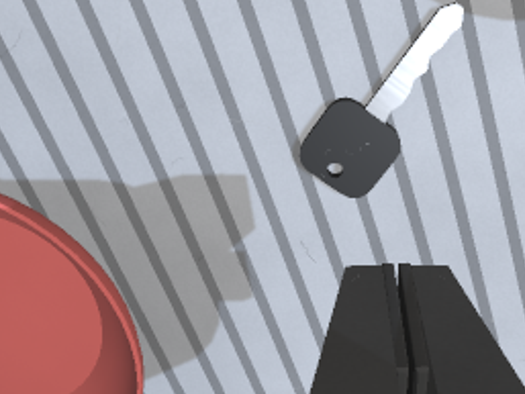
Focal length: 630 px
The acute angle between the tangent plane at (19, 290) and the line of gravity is 90 degrees.
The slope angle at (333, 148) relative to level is 0 degrees.
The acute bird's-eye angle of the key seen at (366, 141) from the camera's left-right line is 57 degrees.
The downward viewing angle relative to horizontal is 67 degrees.
